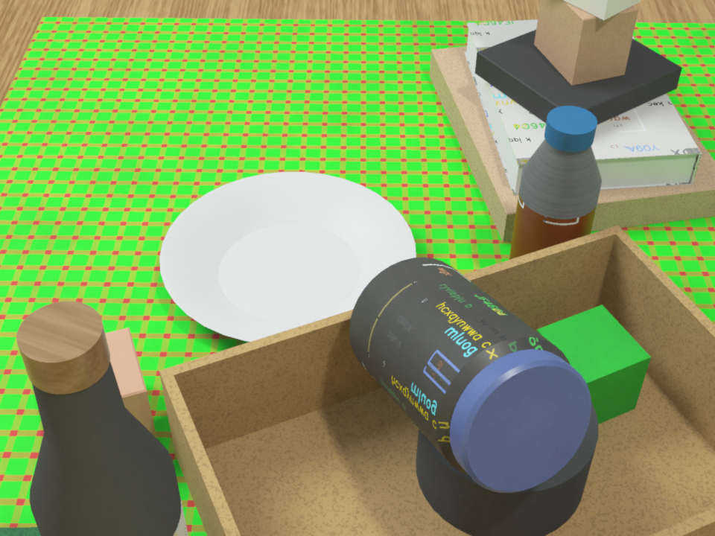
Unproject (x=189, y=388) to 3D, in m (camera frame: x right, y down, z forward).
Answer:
(-0.093, 0.067, 0.563)

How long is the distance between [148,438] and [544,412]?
17.7 centimetres

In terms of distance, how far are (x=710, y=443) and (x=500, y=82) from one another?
1.048ft

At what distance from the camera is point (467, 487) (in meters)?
0.535

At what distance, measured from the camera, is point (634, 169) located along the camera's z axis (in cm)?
73.6

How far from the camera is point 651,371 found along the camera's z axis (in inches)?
25.37

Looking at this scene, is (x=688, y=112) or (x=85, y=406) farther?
(x=688, y=112)

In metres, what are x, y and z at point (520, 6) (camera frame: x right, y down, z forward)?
(0.405, -0.648, 2.512)

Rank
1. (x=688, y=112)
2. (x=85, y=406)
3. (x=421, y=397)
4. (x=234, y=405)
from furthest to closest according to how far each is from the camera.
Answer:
(x=688, y=112) > (x=234, y=405) > (x=421, y=397) > (x=85, y=406)

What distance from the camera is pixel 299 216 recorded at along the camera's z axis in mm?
753

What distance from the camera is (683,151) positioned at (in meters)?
0.731

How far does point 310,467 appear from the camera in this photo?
0.594 metres

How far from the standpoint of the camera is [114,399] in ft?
1.251

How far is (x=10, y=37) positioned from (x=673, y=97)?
1899 millimetres

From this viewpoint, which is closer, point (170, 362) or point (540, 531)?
point (540, 531)

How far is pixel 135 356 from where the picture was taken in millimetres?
590

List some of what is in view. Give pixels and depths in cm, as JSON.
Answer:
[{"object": "jar", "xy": [471, 374], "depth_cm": 46.0}, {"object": "bottle", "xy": [558, 184], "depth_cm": 62.1}]

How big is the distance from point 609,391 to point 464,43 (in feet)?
1.480
